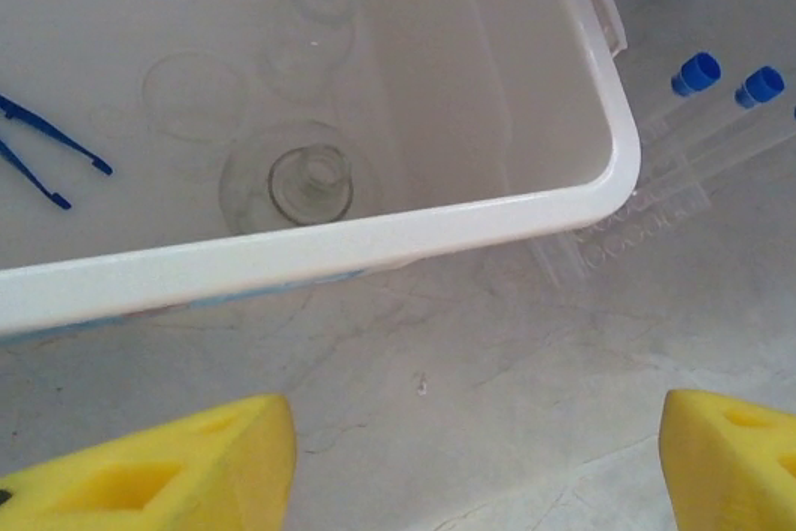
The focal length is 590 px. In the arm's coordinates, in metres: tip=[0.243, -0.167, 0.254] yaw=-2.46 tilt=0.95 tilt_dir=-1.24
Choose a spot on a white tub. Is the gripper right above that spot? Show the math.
White tub: pixel (376, 236)
Spot straight below the gripper: (263, 447)
Error right in the picture ≈ 0.000 m
Error up in the picture ≈ 0.052 m
Picture right, in the arm's axes = (cos(yaw), sin(yaw)) = (cos(-2.46), sin(-2.46)) = (-0.777, -0.630)
Picture up, in the arm's axes = (-sin(yaw), cos(yaw)) = (0.630, -0.777)
Move = error right · picture right + error up · picture up = 0.000 · (-0.777, -0.630) + 0.052 · (0.630, -0.777) = (0.033, -0.040) m
Goal = tip + move = (0.243, -0.167) + (0.033, -0.040) = (0.276, -0.207) m
Distance to move = √(0.033² + (-0.040)²) = 0.052 m
Lined up (within 0.02 m)? 0.052 ≥ 0.02, so no
